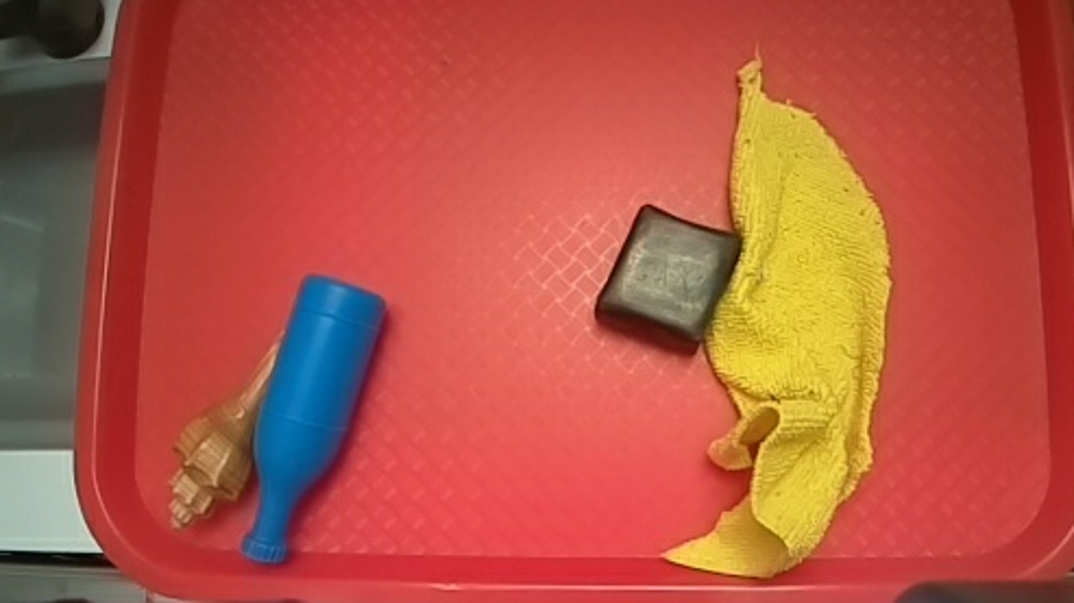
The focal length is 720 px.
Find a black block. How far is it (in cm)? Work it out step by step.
Location: (669, 271)
Opposite edges: (617, 257), (717, 301)
Apparent size = sqrt((717 - 617)**2 + (301 - 257)**2) = 109 px
Physical size ~ 4.4 cm
Distance from the camera = focal length * physical size / apparent size = 720 * 4.4 / 109 = 29.1 cm
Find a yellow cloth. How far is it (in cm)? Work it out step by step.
Location: (804, 336)
Opposite edges: (758, 578), (825, 130)
Apparent size = sqrt((825 - 758)**2 + (578 - 130)**2) = 453 px
Physical size ~ 19.2 cm
Distance from the camera = focal length * physical size / apparent size = 720 * 19.2 / 453 = 30.5 cm
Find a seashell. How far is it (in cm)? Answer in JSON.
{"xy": [223, 449], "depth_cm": 28.7}
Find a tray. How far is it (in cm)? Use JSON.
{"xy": [576, 580], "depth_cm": 28.6}
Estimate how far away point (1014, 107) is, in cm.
31.0
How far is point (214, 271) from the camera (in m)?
0.312
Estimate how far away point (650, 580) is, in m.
0.287
